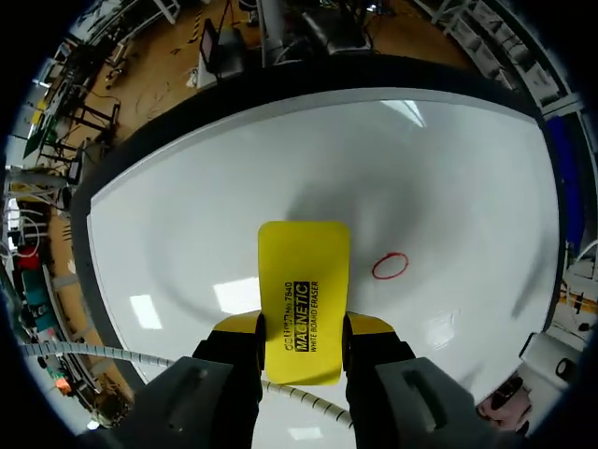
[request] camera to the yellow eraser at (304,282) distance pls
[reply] approximately 9.4 centimetres
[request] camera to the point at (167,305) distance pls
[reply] approximately 15.8 centimetres
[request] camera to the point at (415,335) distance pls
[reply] approximately 15.3 centimetres
